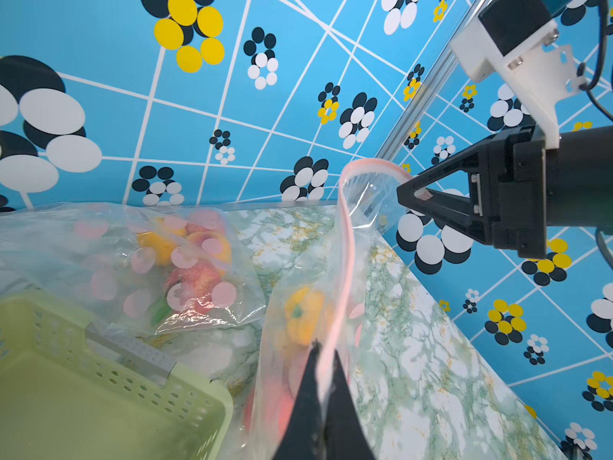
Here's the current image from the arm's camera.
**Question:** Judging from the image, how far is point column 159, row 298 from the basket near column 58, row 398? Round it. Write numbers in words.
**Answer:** Twelve centimetres.

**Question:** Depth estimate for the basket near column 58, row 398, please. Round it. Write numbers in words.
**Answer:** Twenty-seven centimetres.

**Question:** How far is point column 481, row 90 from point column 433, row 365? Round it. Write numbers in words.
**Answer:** Fifty-nine centimetres.

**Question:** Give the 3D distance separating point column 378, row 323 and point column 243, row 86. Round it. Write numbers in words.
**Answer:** Forty-eight centimetres.

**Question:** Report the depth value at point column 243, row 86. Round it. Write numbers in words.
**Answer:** Forty-two centimetres.

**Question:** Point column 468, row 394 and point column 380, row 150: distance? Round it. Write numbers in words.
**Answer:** Fifty-nine centimetres.

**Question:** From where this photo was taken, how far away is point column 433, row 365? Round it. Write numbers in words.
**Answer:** Fifty centimetres.

